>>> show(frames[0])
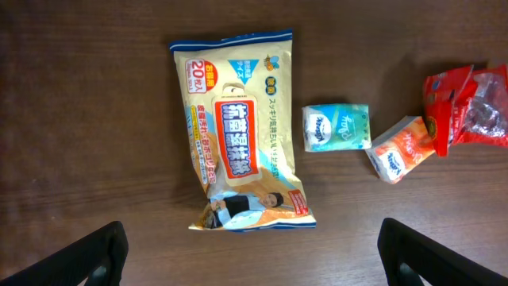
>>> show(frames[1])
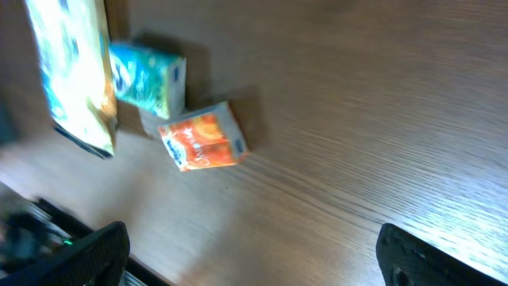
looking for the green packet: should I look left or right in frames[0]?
right
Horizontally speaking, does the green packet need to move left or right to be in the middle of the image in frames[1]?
right
